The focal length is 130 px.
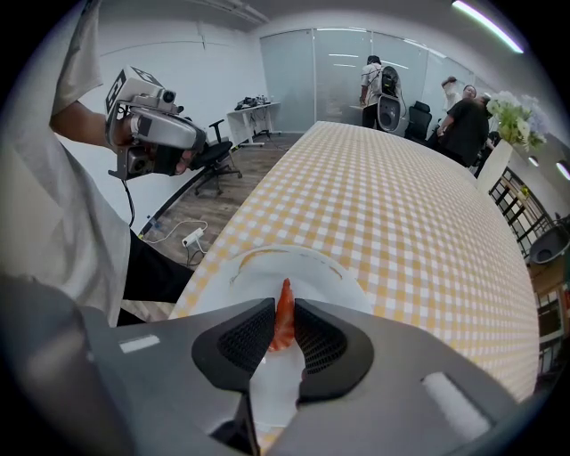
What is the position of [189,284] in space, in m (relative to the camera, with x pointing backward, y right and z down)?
(-0.126, -0.106, 0.061)

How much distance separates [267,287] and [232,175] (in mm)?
2010

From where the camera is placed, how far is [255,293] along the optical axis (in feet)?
0.371

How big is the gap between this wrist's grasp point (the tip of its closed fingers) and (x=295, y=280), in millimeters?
22

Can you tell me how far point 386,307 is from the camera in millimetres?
96

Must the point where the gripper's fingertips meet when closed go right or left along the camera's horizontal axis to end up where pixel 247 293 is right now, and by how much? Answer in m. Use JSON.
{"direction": "left", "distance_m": 0.027}

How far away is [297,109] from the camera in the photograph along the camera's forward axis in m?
2.392

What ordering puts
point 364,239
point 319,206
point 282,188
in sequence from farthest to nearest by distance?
point 282,188 → point 319,206 → point 364,239

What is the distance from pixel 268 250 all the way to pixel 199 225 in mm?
1397

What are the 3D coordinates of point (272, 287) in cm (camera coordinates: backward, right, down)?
(-11.6, -1.0, 5.2)

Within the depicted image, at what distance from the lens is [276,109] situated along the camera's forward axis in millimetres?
2504

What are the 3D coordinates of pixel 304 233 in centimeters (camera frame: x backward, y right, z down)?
(-15.4, 2.3, 0.4)

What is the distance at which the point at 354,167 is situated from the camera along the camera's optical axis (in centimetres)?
23.7

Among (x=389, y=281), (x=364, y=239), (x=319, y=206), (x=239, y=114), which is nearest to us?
(x=389, y=281)

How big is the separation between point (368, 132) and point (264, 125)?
10.775 feet

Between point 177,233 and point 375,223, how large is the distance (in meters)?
1.621

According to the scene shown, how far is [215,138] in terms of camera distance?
174.2cm

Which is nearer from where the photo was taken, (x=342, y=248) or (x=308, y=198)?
(x=342, y=248)

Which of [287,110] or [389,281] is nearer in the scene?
[389,281]

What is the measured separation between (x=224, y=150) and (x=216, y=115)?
1.154 m

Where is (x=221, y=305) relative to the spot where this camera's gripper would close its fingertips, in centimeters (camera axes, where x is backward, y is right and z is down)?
(-0.1, -5.1, 1.6)

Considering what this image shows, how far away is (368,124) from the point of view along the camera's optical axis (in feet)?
5.201

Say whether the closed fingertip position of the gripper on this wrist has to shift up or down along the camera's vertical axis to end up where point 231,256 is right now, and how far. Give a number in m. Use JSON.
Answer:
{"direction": "up", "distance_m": 0.024}

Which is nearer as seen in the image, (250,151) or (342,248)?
(342,248)

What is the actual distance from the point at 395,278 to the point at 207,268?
0.203 meters

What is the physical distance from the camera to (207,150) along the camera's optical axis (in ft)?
4.538

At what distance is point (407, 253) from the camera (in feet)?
0.407
